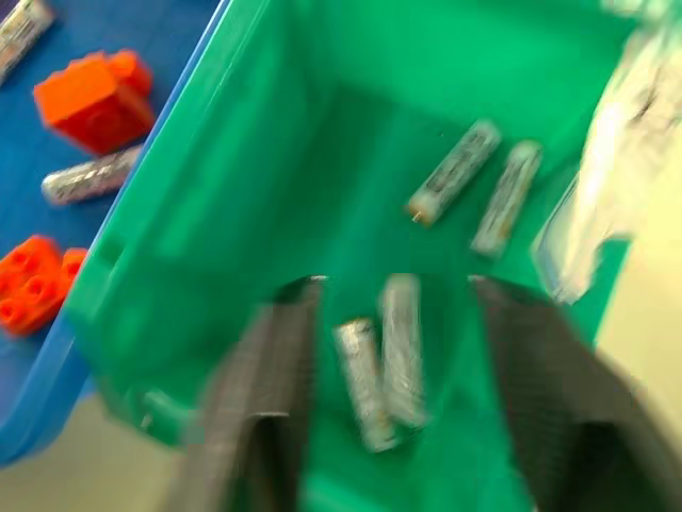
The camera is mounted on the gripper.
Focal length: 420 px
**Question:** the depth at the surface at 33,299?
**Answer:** About 174 millimeters

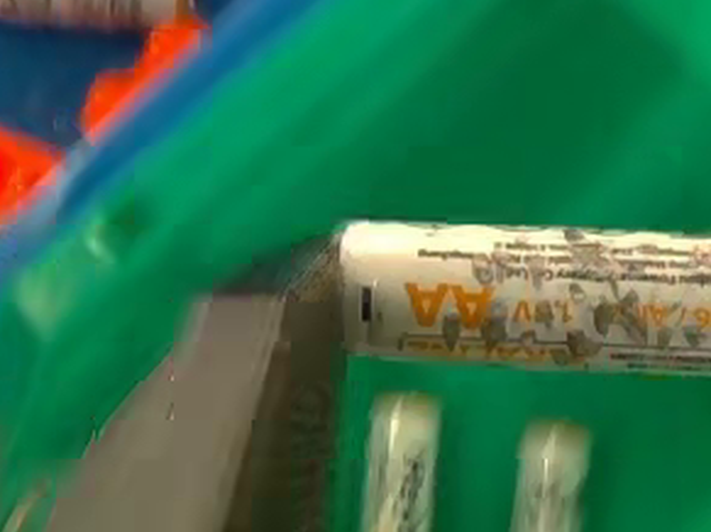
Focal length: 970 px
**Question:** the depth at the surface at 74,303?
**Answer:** About 121 millimeters

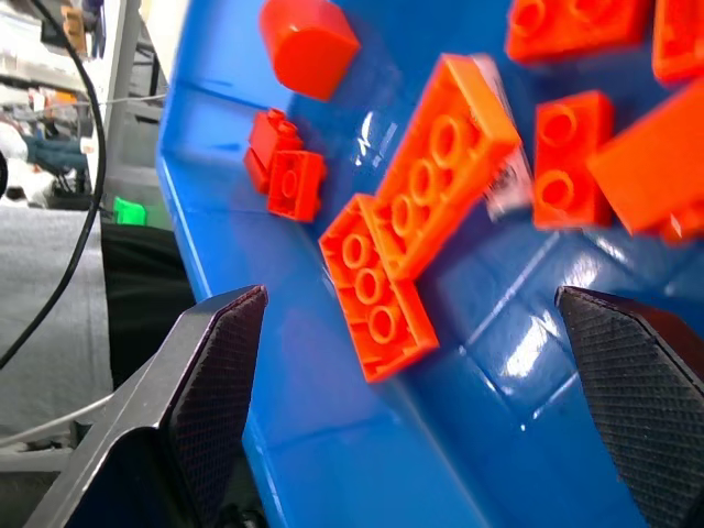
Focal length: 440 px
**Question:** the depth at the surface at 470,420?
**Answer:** About 135 millimeters

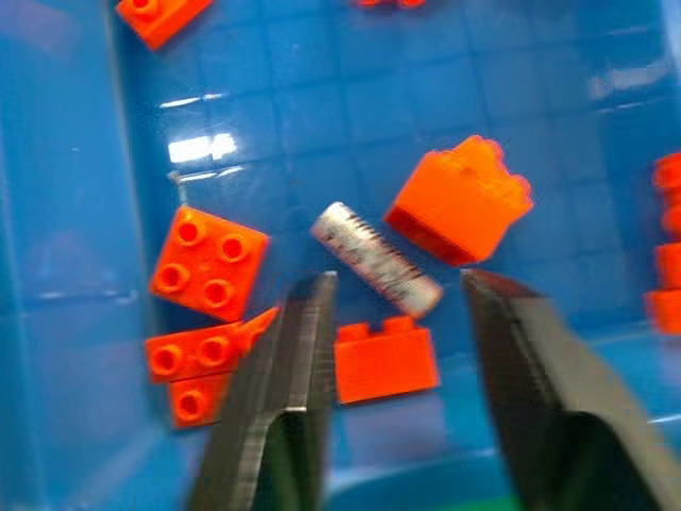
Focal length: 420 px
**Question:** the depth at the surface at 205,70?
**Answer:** About 159 millimeters

